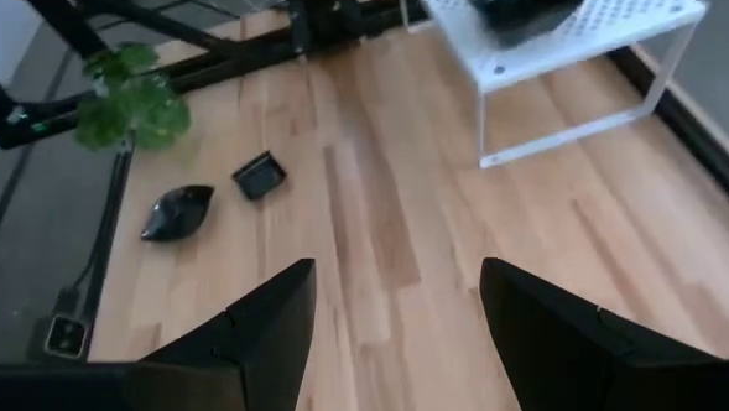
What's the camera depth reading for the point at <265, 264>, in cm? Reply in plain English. Looking through the camera, the point at <265, 264> is about 48.5 centimeters away.
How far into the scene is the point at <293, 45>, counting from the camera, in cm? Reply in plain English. Looking through the camera, the point at <293, 45> is about 67.7 centimeters away.
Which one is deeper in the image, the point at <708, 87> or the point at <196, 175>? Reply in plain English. Comparing how far the point at <196, 175> and the point at <708, 87> are from the camera, the farther is the point at <708, 87>.
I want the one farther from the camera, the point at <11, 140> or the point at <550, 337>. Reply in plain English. Between the point at <11, 140> and the point at <550, 337>, the object deeper in the scene is the point at <11, 140>.
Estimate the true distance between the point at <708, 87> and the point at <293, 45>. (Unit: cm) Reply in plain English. In the real scene, the point at <708, 87> and the point at <293, 45> are separated by 160.8 centimeters, point to point.
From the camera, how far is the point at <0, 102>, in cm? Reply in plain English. The depth of the point at <0, 102> is 69.6 centimeters.
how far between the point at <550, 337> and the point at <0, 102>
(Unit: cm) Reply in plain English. Taking depth into account, the point at <550, 337> and the point at <0, 102> are 93.8 centimeters apart.
